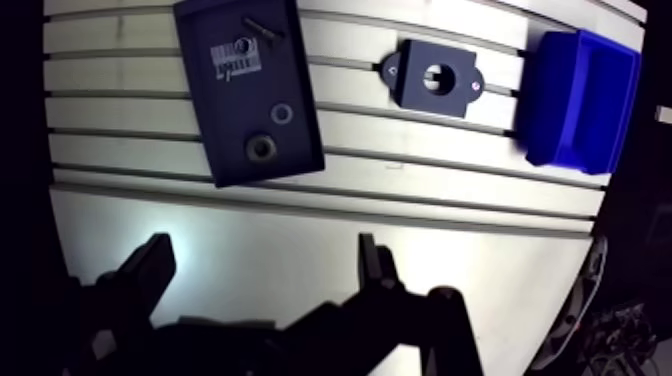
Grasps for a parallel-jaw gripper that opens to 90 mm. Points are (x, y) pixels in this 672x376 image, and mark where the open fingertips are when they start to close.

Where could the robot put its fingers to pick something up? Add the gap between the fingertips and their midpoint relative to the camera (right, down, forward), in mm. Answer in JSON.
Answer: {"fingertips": [[417, 114], [430, 35]], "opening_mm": 90, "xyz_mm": [101, -134, 394]}

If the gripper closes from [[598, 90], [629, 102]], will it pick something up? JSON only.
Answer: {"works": true}

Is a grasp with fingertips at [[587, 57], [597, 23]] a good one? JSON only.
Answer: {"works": true}

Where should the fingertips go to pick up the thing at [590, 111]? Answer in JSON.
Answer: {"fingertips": [[591, 51], [595, 29]]}

